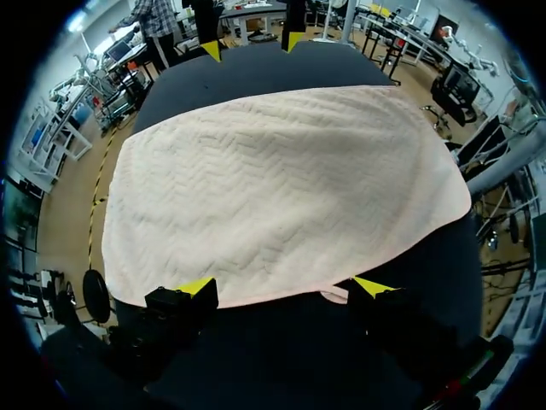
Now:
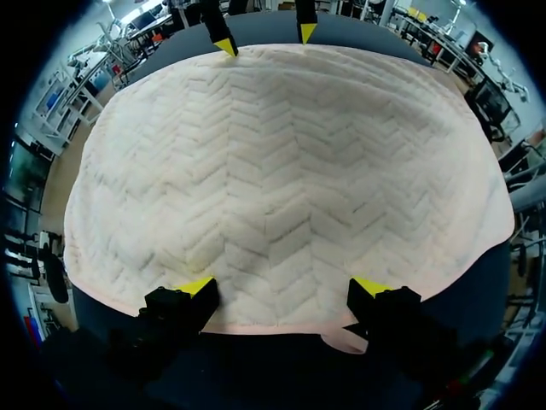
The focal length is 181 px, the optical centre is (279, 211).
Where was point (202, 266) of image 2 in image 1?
[245, 264]
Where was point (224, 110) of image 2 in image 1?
[237, 163]
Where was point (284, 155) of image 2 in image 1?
[282, 192]
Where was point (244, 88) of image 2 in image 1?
[247, 144]
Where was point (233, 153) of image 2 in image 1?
[252, 194]
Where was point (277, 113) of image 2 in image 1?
[273, 163]
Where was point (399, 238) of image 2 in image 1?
[358, 230]
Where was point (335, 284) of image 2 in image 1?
[323, 260]
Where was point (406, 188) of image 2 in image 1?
[360, 198]
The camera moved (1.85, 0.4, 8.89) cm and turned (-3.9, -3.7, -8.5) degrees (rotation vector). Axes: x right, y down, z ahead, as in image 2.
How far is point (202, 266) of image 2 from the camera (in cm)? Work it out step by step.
In image 1: (245, 264)
Lens distortion: too large to triangulate
Estimated depth ≈ 10.4 cm
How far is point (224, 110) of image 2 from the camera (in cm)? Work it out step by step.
In image 1: (237, 163)
Lens distortion: too large to triangulate
Estimated depth ≈ 13.5 cm
